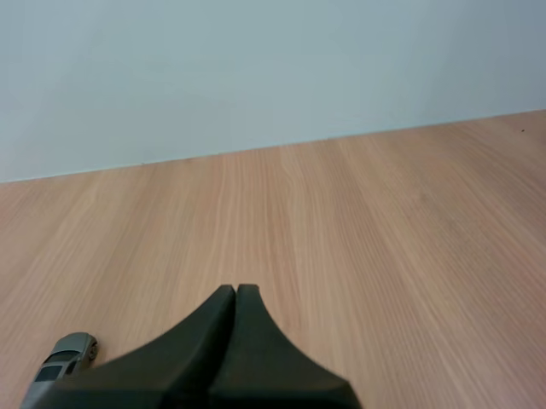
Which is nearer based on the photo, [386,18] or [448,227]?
[448,227]

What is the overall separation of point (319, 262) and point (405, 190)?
140mm

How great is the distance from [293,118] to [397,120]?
0.492 feet

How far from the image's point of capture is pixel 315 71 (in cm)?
42.1

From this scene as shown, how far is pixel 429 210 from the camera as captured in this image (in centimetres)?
32.5

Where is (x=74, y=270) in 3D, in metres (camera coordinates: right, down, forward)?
(-0.194, 0.061, 0.318)

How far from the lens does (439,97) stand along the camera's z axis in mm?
454

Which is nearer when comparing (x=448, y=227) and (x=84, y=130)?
(x=448, y=227)

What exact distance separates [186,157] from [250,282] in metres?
0.27

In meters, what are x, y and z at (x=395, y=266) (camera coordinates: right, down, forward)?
(0.100, 0.049, 0.274)

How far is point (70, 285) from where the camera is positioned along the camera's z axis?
30.3 centimetres

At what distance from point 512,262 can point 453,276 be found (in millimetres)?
51

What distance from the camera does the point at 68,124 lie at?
44.3cm

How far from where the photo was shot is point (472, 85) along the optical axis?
447 mm

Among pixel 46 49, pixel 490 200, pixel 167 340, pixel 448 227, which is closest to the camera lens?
pixel 167 340

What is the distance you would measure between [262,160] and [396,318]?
28.1cm

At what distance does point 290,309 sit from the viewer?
0.826 ft

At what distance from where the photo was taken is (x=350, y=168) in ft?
1.34

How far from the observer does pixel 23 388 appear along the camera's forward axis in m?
0.23

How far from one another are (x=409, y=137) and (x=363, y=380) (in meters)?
0.35

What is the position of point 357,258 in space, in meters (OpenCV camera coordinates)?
(0.071, 0.044, 0.286)

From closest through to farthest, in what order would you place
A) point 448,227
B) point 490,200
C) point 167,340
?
point 167,340 → point 448,227 → point 490,200

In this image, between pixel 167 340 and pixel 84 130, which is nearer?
pixel 167 340
